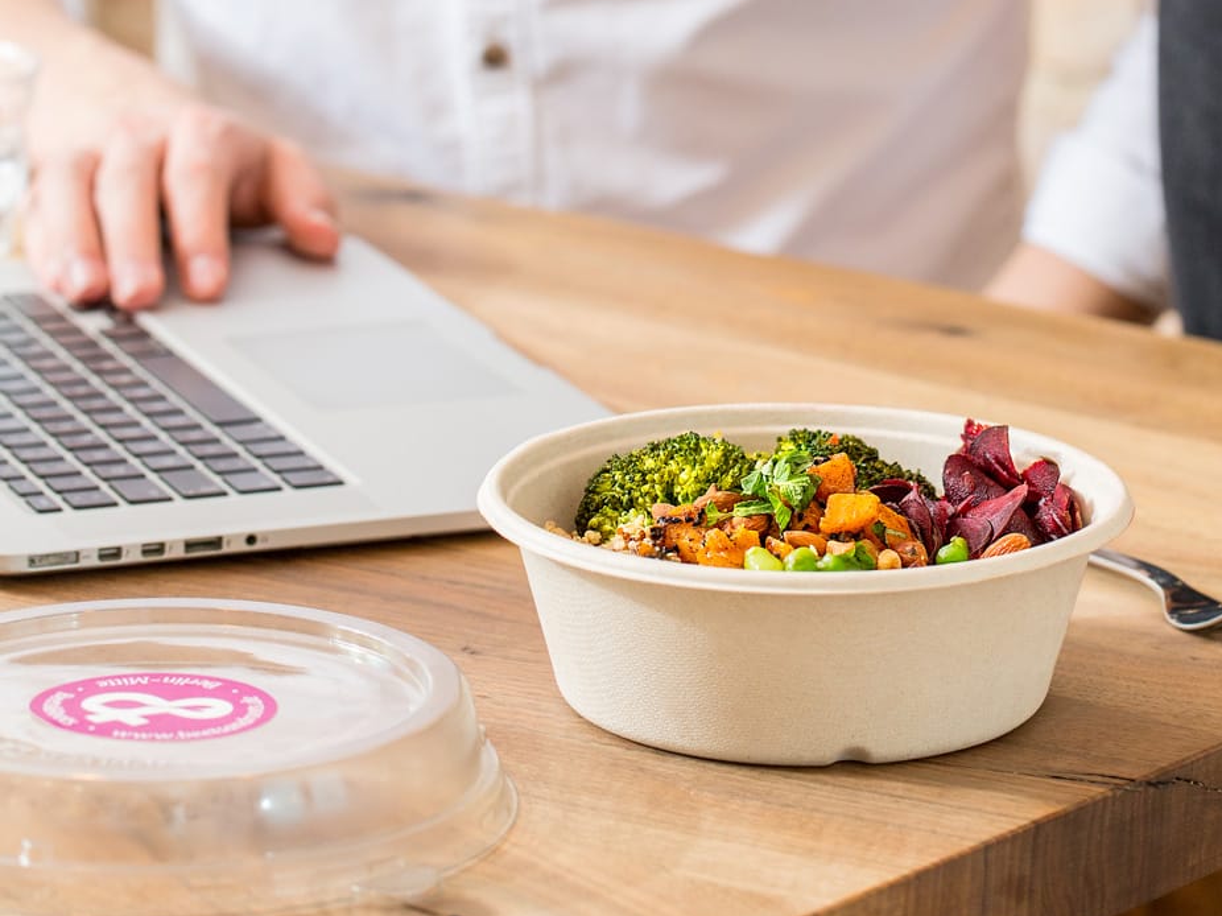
[request] Quick one: depth of the fork @ <1196, 601>? [millimeters] Leave out the unit.
[reply] 1216
[request] The broccoli floret @ <659, 479> is how far from the camera? [millimeters] Leave out the unit.
[reply] 1135
[request] The fork @ <1196, 601> is how far from the paper bowl @ <784, 622>? [millimeters] Leave out the unit.
[reply] 195
[request] Could you tell me how far apart point <116, 708> and the broccoli floret @ <659, 479> really are? [millimeters] Leave out the unit.
[reply] 165
[request] What's the distance to the paper bowl @ <784, 622> from the camera position? [millimeters] Leave out the unit.
[reply] 1067
[request] Tell me how far it is between point <56, 291> and point <624, 60>. [millimeters] Leave out the unit.
[reply] 659
